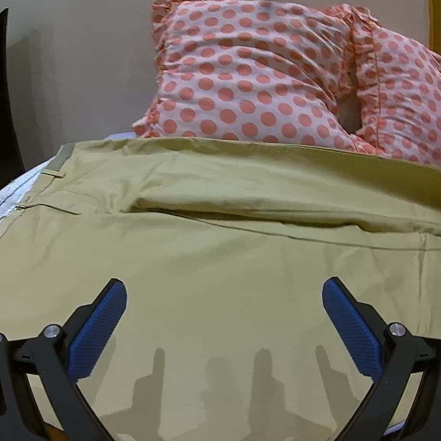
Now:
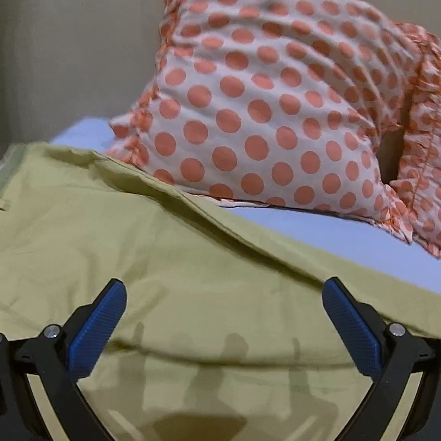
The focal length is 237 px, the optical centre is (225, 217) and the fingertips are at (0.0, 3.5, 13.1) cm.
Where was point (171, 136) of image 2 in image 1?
[173, 121]
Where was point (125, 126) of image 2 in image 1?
[143, 125]
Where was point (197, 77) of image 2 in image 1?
[183, 83]
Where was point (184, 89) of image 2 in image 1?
[176, 92]
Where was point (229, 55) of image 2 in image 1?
[201, 66]
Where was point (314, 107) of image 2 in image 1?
[263, 83]
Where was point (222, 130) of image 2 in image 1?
[204, 110]
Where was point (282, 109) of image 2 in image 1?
[240, 89]
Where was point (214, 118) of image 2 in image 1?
[197, 104]
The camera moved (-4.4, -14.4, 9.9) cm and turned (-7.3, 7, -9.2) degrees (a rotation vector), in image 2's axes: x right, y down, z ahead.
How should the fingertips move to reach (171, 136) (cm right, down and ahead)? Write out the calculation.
In image 1: (173, 121)
Lens distortion: too large to triangulate
Depth by eye: about 25.4 cm
Right of the camera: about -6.1 cm
Down from the camera: about -9.2 cm
Offset = (right, down, depth) - fingertips = (-6.1, -9.2, 25.4) - (0.0, 3.5, 13.1) = (-6.1, -12.7, 12.3) cm
Would the fingertips close on that exact spot? no
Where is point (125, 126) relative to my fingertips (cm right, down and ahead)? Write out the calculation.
In image 1: (143, 125)
Lens distortion: too large to triangulate
Depth by eye: about 28.5 cm
Right of the camera: about -13.5 cm
Down from the camera: about -12.4 cm
Offset = (right, down, depth) - fingertips = (-13.5, -12.4, 28.5) - (0.0, 3.5, 13.1) = (-13.5, -15.9, 15.4) cm
Would the fingertips close on that exact spot? no
